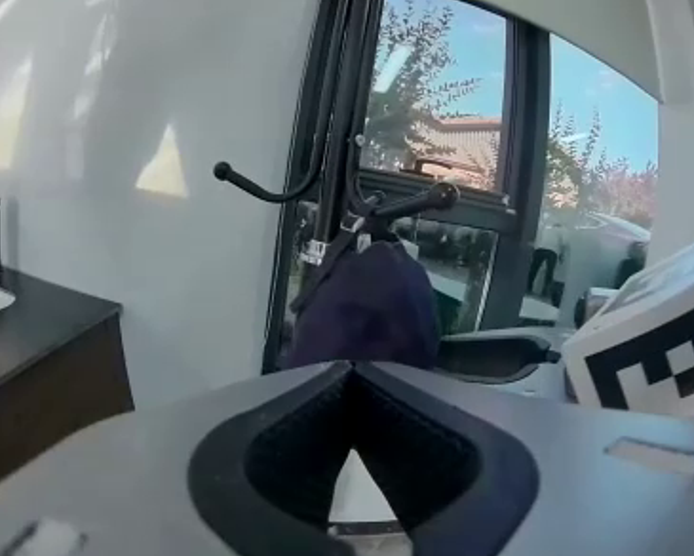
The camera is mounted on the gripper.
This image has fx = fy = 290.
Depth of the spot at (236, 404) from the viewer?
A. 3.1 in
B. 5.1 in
A
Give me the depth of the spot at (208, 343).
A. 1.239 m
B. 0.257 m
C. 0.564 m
C
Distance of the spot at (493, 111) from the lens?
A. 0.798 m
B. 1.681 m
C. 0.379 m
A
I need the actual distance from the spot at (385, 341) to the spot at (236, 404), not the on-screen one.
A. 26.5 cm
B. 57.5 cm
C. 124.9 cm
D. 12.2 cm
D
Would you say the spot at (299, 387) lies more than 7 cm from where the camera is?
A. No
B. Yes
B
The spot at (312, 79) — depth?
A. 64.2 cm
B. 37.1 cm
A
